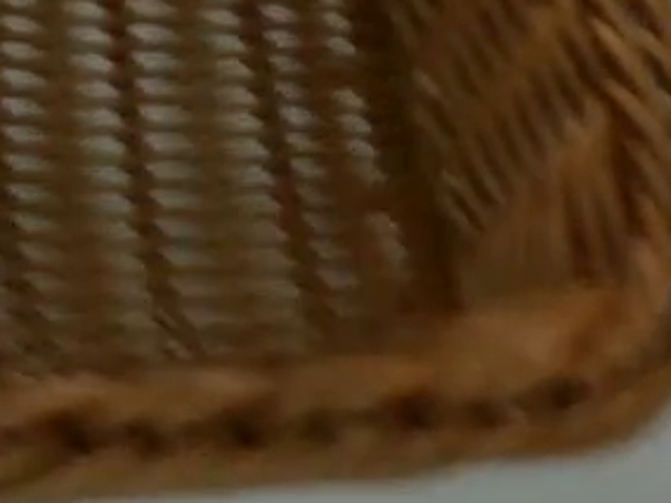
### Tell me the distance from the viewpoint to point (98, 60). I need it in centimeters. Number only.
45

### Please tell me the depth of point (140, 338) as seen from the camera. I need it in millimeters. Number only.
410

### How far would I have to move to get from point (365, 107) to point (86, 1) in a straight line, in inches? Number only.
4

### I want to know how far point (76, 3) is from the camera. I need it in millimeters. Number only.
458

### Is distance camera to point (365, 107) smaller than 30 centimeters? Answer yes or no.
No.

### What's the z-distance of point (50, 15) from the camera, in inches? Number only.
18

